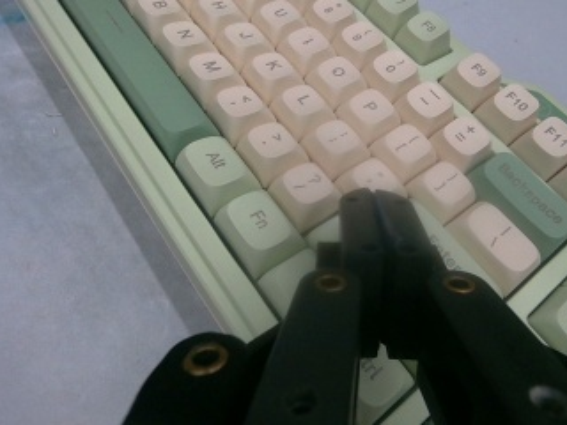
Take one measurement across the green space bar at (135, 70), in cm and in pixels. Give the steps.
Real span ≈ 1.7 cm
Edges: (117, 83), (158, 55)
Span in the image = sqrt((158 - 117)^2 + (83 - 55)^2) = 50 px
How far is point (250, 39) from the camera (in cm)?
14.2
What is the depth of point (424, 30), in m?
0.154
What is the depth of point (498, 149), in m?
0.138
